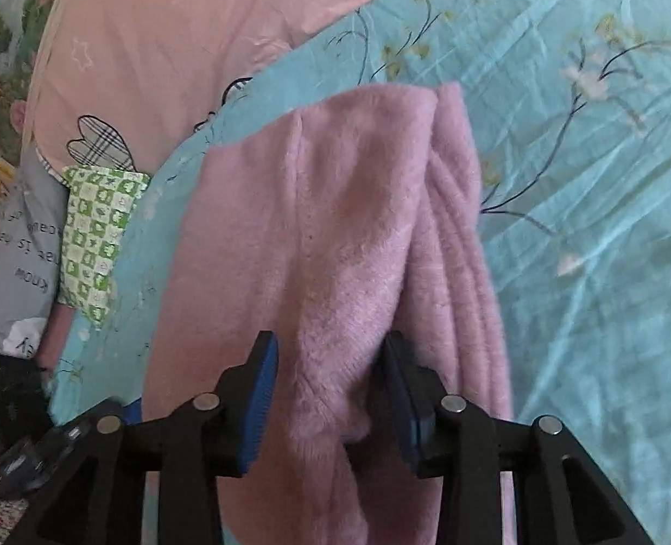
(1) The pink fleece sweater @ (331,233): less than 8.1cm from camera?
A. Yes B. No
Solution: B
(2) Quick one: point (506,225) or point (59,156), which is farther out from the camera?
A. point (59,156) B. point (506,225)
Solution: A
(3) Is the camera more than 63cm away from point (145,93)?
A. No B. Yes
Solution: A
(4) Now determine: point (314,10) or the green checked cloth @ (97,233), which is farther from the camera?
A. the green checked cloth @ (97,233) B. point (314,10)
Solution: A
